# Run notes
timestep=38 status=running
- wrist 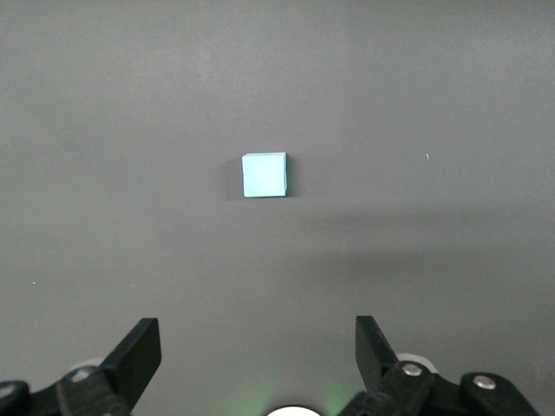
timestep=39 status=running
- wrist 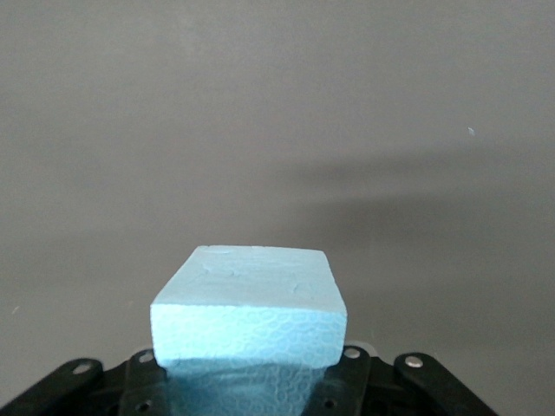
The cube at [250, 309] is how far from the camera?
10.8 centimeters from the camera.
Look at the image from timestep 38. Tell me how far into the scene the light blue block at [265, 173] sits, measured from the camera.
Approximately 49.3 centimeters.
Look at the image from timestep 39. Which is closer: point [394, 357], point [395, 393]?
point [395, 393]
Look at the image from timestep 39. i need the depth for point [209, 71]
It's about 40.2 centimeters away.
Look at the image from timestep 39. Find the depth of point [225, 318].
Roughly 10.8 centimeters from the viewpoint.
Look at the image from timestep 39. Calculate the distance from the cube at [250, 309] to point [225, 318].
My estimate is 0.9 centimeters.
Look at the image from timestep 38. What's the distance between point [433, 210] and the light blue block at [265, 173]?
They're about 27.9 centimeters apart.
